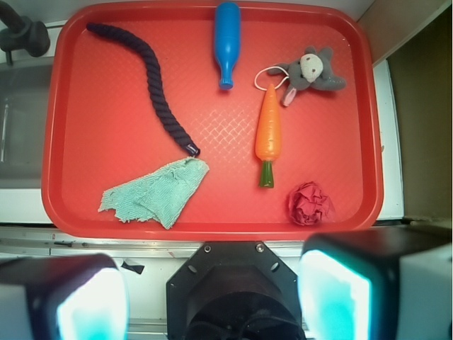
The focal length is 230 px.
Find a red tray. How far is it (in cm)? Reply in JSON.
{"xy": [49, 142], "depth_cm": 26.6}
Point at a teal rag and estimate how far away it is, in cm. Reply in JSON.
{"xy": [156, 195], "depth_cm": 26.3}
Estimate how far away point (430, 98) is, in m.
0.245
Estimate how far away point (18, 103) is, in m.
0.283
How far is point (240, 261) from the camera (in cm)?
25.4
